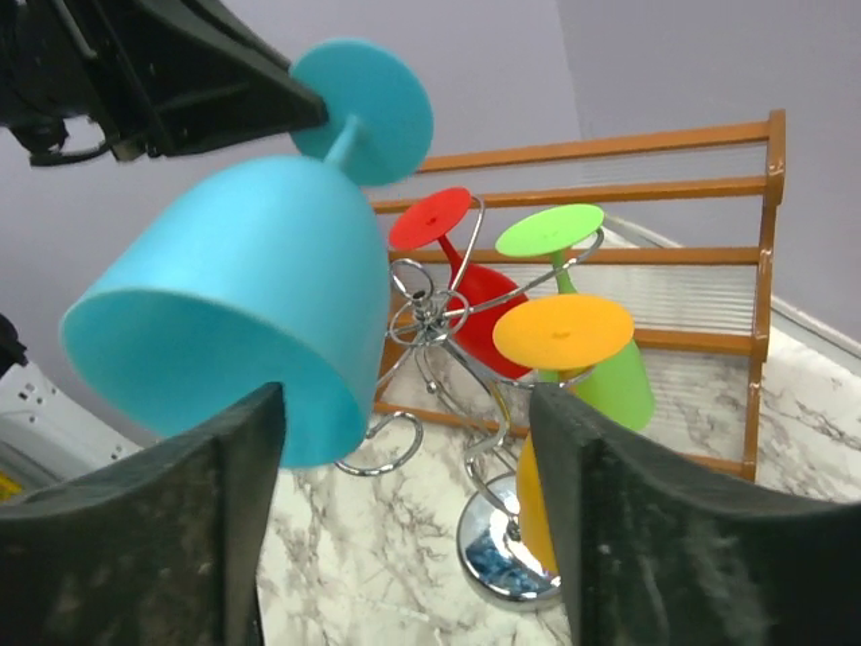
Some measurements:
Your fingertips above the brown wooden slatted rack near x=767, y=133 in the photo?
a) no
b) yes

a)

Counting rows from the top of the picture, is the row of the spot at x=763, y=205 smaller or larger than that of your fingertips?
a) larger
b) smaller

b)

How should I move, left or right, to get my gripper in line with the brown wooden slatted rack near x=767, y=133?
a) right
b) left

a)

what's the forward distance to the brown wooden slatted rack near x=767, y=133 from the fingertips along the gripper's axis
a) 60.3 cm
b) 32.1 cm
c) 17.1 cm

b)

